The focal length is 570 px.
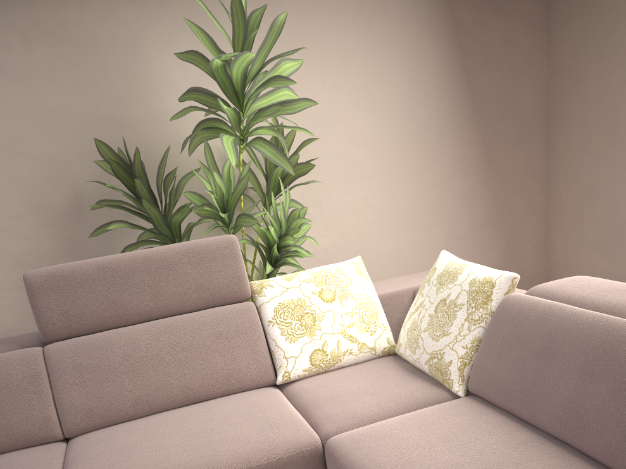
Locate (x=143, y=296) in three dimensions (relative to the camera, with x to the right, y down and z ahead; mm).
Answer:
(-631, 228, 2178)

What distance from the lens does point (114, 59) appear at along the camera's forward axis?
3009 millimetres

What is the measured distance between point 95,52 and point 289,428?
208 centimetres

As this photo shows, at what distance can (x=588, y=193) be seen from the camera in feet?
11.5

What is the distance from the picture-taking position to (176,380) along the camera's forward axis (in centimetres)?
206

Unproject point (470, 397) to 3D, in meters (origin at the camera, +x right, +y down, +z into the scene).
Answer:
(0.52, 0.52, 1.80)

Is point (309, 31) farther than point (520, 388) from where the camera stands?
Yes

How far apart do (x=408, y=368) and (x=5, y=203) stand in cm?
206

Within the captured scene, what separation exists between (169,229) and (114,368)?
2.72ft

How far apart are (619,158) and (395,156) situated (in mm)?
1211

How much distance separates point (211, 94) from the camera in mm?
2489

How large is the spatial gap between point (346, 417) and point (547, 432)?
2.04 ft

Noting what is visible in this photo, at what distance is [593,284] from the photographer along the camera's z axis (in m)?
1.75

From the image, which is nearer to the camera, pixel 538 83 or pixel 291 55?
pixel 291 55

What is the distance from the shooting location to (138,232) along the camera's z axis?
307 centimetres

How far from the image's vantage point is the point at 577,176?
3.58 metres

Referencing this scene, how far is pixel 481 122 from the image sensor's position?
3.65 metres

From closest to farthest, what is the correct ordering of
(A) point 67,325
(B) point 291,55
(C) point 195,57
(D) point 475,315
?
(D) point 475,315, (A) point 67,325, (C) point 195,57, (B) point 291,55

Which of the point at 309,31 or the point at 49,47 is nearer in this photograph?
the point at 49,47

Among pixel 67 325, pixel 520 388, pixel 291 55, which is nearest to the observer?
pixel 520 388

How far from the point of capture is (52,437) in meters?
1.92

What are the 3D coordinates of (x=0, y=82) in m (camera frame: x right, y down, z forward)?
(-1.38, -0.64, 2.87)

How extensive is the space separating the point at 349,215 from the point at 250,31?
125 centimetres
